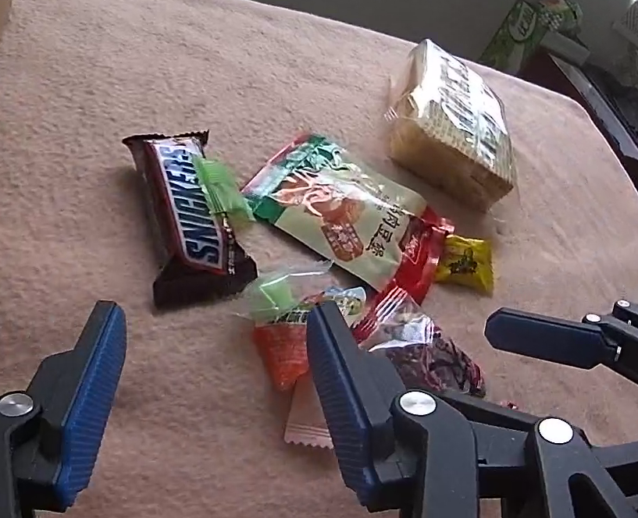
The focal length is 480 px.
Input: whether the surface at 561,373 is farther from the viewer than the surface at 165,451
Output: Yes.
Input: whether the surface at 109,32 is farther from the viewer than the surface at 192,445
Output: Yes.
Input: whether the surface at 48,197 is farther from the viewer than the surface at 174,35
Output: No.
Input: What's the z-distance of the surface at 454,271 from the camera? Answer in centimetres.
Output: 23.6 centimeters.
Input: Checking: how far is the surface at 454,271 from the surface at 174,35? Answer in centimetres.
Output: 21.0 centimeters.
